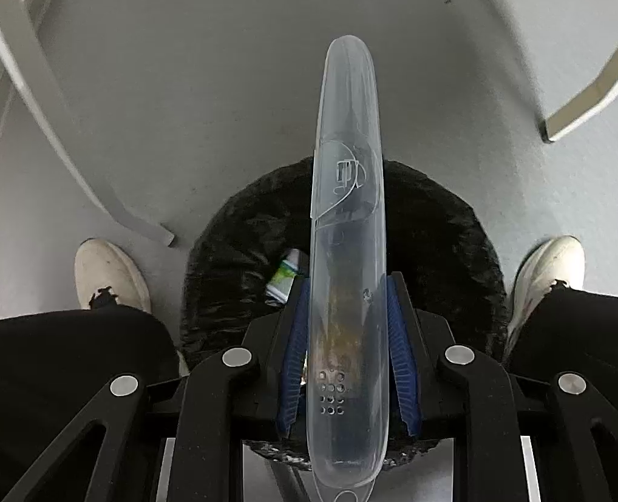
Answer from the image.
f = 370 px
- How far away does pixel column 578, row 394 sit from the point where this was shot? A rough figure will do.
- 6 cm
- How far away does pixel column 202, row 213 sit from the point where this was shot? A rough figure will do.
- 54 cm
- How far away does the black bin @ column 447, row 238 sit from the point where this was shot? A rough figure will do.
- 30 cm
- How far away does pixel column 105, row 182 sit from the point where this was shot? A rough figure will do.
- 31 cm
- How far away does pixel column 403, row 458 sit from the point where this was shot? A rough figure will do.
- 25 cm
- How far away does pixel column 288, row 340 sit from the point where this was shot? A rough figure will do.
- 9 cm
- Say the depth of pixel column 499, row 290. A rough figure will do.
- 27 cm
